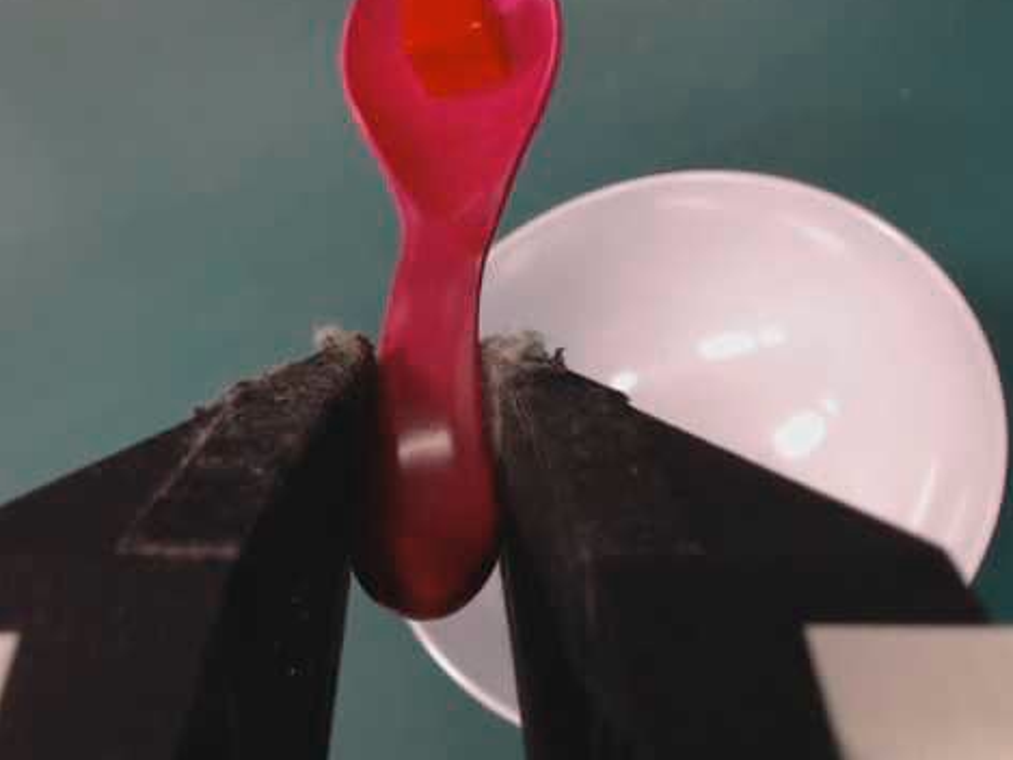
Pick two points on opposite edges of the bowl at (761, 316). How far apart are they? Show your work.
Actual size ≈ 13.4 cm
Edge pixels: (552, 209), (1005, 437)
Apparent size = √((1005 - 552)² + (437 - 209)²) = 507 px
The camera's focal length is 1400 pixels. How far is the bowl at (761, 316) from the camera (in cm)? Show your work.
Distance from the camera = focal length · actual size / apparent size = 1400 · 13.4 / 507 = 37.0 cm
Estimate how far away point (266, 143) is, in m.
0.541
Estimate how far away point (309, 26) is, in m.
0.564
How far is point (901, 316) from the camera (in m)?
0.355
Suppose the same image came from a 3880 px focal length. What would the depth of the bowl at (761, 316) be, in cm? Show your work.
Distance from the camera = focal length · actual size / apparent size = 3880 · 13.4 / 507 = 102.5 cm
